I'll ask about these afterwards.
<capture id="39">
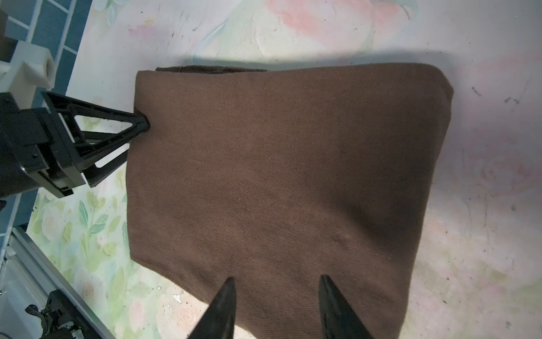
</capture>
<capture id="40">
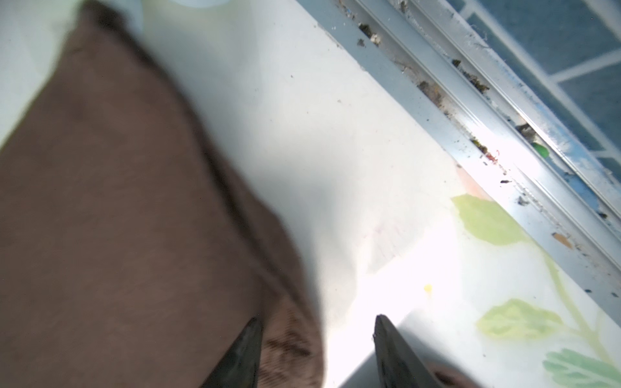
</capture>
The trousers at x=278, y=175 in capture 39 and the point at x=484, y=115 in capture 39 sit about 7.4 inches from each other.
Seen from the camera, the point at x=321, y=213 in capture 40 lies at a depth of 4.4 inches.
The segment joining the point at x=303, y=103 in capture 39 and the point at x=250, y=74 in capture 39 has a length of 2.7 inches.
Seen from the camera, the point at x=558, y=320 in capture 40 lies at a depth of 4.5 inches.
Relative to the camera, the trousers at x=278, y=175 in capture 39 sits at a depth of 7.4 inches.
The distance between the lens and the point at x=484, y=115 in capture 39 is 6.4 inches.
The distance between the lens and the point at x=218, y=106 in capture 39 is 8.6 inches.
